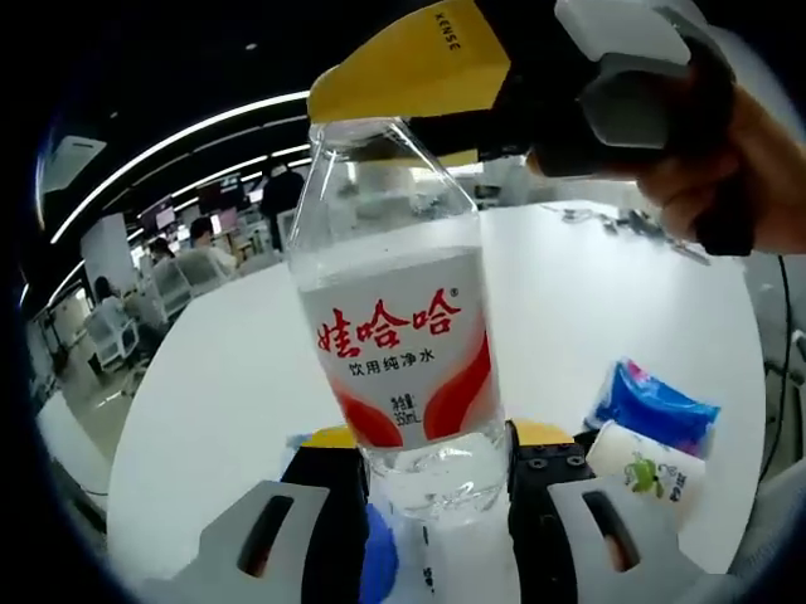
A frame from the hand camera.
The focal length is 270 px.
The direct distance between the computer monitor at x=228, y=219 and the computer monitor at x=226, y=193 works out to 32.6 centimeters.
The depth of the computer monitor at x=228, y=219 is 234.1 centimeters.
